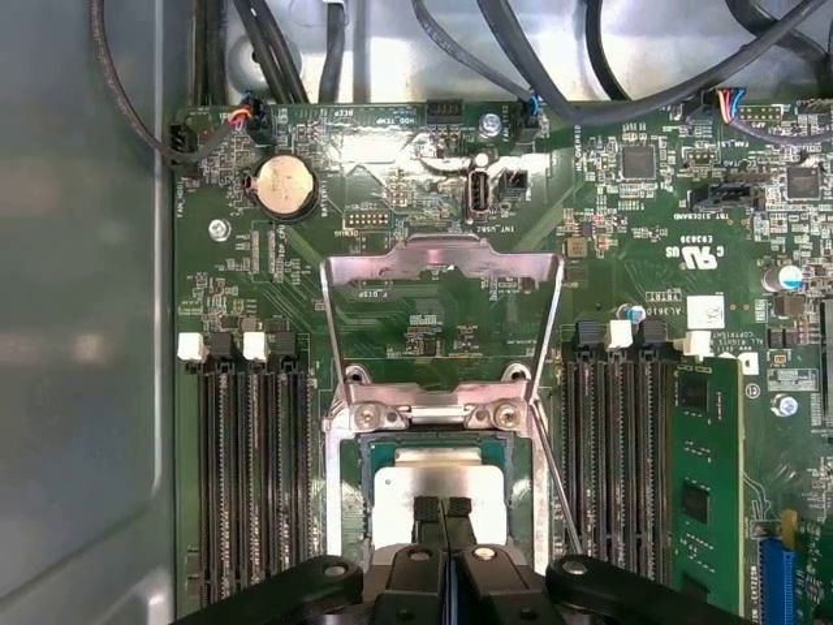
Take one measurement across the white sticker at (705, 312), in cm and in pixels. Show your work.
Actual size: about 1.3 cm
Edges: (687, 312), (724, 312)
Size in the image = 724 - 687 = 37 px
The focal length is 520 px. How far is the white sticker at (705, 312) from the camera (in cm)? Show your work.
Distance from the camera = focal length * actual size / size in the image = 520 * 1.3 / 37 = 18.3 cm
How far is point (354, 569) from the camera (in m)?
0.104
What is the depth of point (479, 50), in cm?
19.4
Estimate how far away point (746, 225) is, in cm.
17.9
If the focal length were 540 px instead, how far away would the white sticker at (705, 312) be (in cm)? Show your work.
Distance from the camera = focal length * actual size / size in the image = 540 * 1.3 / 37 = 19.0 cm
